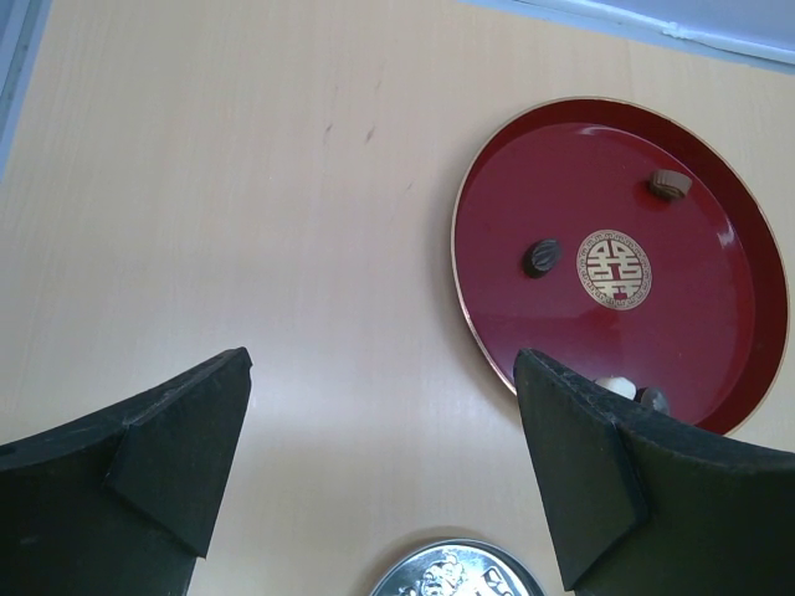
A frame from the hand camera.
In a straight line, how far is the embossed round silver lid from the fingertips in cm?
=> 23.8
Distance of the red plate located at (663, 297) from the gripper fingertips in cm?
=> 34.7
